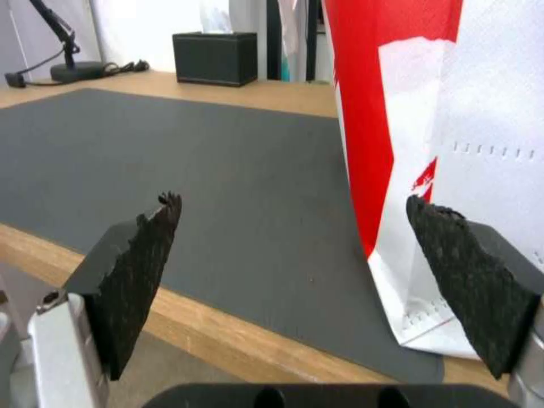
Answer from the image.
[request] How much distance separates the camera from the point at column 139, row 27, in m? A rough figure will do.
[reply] 0.92 metres
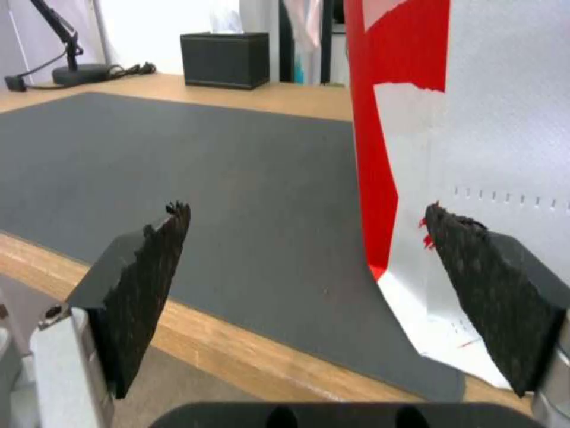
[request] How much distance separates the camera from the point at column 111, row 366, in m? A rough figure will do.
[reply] 0.08 metres
